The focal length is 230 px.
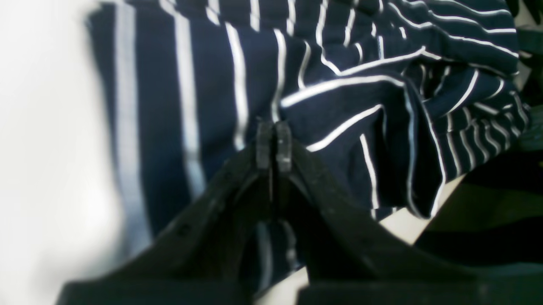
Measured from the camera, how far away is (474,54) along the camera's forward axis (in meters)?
0.218

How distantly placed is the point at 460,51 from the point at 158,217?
0.284 metres

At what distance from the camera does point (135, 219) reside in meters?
0.117

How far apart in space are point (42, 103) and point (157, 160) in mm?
58

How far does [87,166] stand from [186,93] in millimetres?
61

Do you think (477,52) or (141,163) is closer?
(141,163)

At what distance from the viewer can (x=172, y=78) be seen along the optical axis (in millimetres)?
127

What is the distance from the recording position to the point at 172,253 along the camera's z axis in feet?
0.180

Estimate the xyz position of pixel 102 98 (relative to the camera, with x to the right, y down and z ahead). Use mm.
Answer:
(-89, -29, 117)

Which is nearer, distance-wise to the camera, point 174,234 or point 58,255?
point 174,234

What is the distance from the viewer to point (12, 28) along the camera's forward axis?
107 mm

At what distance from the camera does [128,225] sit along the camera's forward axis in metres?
0.116

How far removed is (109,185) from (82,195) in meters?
0.012

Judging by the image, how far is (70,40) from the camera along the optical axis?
115 millimetres

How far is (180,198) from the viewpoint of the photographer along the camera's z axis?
4.94 inches

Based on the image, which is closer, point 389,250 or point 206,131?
point 389,250

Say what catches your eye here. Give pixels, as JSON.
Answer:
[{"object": "shirt", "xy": [348, 105]}]

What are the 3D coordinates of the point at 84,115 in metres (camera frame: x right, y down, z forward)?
(-0.096, -0.020, 0.114)
